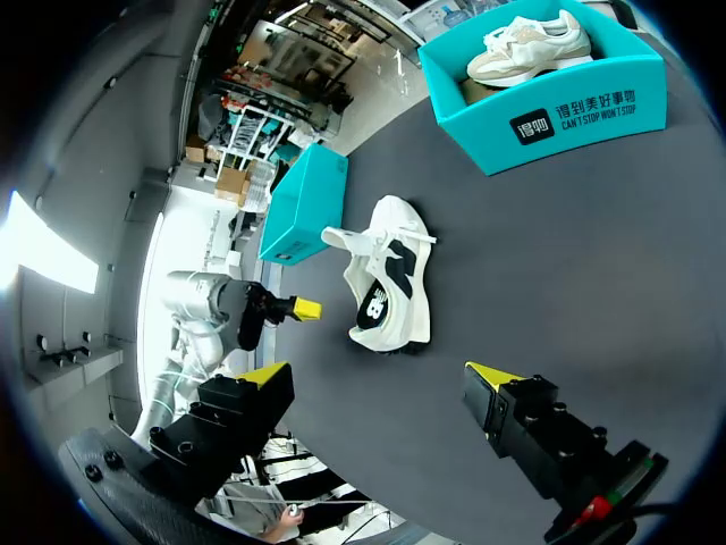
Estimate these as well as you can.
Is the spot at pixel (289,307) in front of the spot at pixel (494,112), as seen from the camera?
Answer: Nope.
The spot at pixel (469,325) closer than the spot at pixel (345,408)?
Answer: Yep.
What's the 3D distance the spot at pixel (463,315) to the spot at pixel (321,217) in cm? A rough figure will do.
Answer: 45 cm.
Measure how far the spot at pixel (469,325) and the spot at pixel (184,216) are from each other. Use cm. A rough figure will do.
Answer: 504 cm.
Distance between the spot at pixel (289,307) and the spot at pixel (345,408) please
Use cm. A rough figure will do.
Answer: 31 cm.
